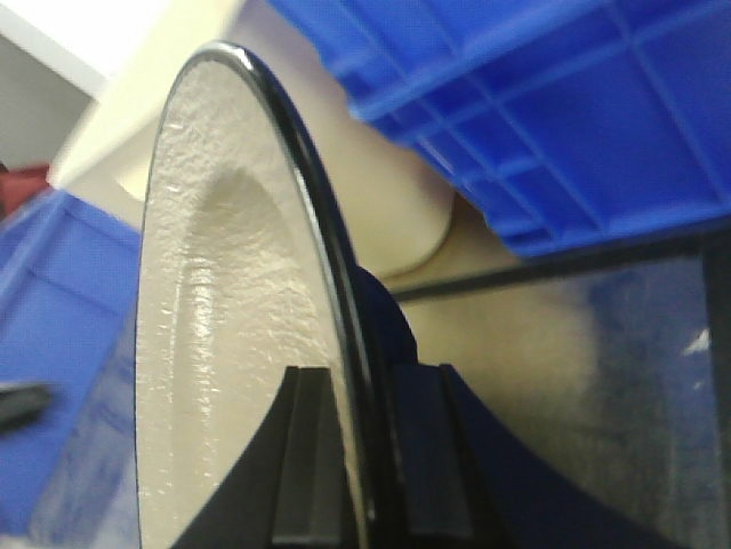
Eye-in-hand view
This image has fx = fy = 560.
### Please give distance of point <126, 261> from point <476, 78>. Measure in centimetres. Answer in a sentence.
Taking depth into account, point <126, 261> and point <476, 78> are 74.9 centimetres apart.

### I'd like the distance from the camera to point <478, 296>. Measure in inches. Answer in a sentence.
From the lens, point <478, 296> is about 15.9 inches away.

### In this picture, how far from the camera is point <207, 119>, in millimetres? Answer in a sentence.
The depth of point <207, 119> is 178 millimetres.

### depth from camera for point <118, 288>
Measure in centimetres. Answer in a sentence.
In camera coordinates, point <118, 288> has a depth of 84.7 centimetres.

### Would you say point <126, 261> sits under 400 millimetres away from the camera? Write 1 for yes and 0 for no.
0

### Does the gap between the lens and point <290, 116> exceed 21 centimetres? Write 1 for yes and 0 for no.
0

